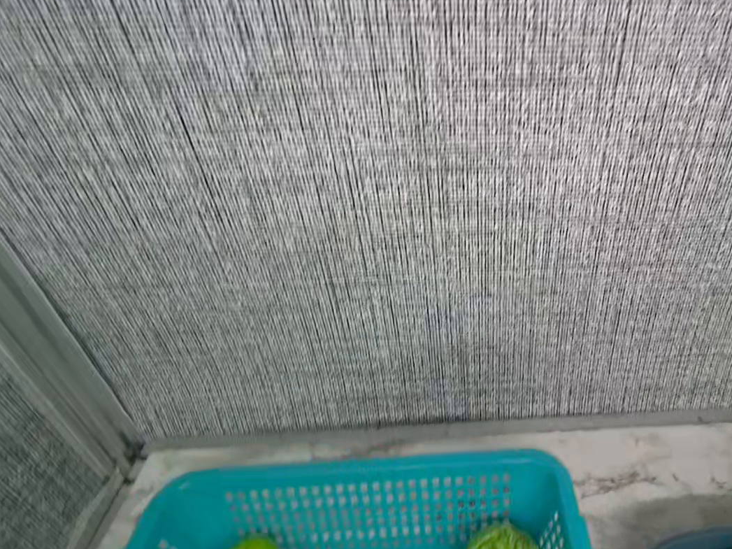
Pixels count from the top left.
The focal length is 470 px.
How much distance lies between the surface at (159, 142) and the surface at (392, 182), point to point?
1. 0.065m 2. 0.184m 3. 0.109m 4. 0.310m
2
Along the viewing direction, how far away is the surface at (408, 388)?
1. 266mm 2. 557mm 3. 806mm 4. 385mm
2
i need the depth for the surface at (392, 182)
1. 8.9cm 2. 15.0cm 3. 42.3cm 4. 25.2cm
3
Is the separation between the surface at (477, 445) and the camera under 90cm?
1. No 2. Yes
2
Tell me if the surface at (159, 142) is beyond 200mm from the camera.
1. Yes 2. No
1
